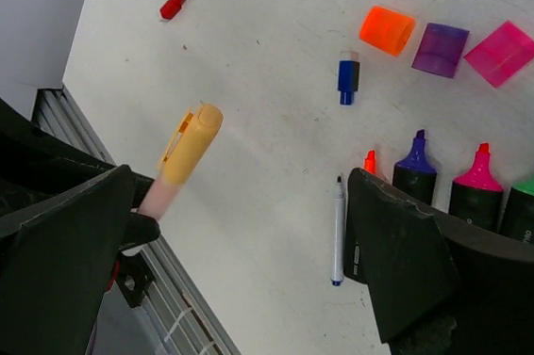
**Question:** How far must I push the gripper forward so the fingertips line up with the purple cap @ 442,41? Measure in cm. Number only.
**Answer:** 10.9

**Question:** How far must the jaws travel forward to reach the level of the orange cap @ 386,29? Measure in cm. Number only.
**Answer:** 13.6

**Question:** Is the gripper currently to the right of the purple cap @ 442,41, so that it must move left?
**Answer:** No.

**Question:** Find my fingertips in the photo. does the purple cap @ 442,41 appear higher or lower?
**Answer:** Higher.

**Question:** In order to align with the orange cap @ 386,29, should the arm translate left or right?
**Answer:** right

